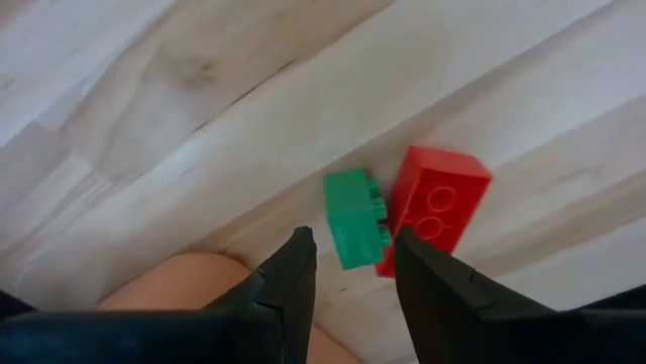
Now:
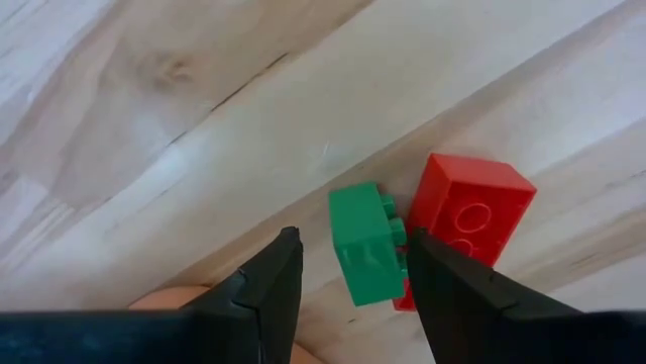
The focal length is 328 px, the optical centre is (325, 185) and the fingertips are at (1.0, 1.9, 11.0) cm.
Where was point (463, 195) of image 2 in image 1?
[433, 180]
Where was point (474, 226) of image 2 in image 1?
[443, 206]
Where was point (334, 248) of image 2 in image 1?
[328, 224]
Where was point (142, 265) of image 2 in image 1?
[165, 233]
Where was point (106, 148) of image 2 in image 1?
[142, 132]
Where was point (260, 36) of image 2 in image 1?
[274, 45]
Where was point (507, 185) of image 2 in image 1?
[467, 172]
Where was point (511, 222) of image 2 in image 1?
[473, 204]
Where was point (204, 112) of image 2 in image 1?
[224, 106]
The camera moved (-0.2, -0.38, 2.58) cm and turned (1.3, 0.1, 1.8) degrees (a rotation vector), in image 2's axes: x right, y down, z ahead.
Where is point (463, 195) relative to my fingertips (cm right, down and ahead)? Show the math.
In image 1: (433, 180)
Lens distortion: small
Corrected for the turn = (433, 180) rotated by (-1.3, -0.1, -1.8) degrees = (432, 184)
Shift in x = 432 − 463 = -31 px
Pixels from centre = 432 − 325 = 107 px
Depth = (focal length × move right − pixels from centre × move ahead) / shift = (328 × (-0.2) − 107 × 2.58) / (-31) = (-65.6 − 276.06) / (-31) = -341.66 / (-31) = 11.0 cm
Right of the camera = (x − centre x) × depth / focal length = (463 − 325) × 11.0 / 328 = 4.6 cm
Down from the camera = (y − centre y) × depth / focal length = (195 − 185) × 11.0 / 328 = 0.3 cm
From the fingertips = (right, down, depth) − fingertips = (4.6, 0.3, 11.0) − (1.0, 1.9, 11.0) = (3.6, -1.6, 0.0) cm
Would the fingertips close on that exact spot? maybe
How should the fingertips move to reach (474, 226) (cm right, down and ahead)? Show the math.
In image 1: (443, 206)
Lens distortion: small
Corrected for the turn = (443, 206) rotated by (-1.3, -0.1, -1.8) degrees = (443, 210)
Shift in x = 443 − 474 = -31 px
Pixels from centre = 443 − 325 = 118 px
Depth = (focal length × move right − pixels from centre × move ahead) / shift = (328 × (-0.2) − 118 × 2.58) / (-31) = (-65.6 − 304.44) / (-31) = -370.04 / (-31) = 11.9 cm
Right of the camera = (x − centre x) × depth / focal length = (474 − 325) × 11.9 / 328 = 5.4 cm
Down from the camera = (y − centre y) × depth / focal length = (226 − 185) × 11.9 / 328 = 1.5 cm
From the fingertips = (right, down, depth) − fingertips = (5.4, 1.5, 11.9) − (1.0, 1.9, 11.0) = (4.4, -0.4, 0.9) cm
Would the fingertips close on that exact spot? maybe
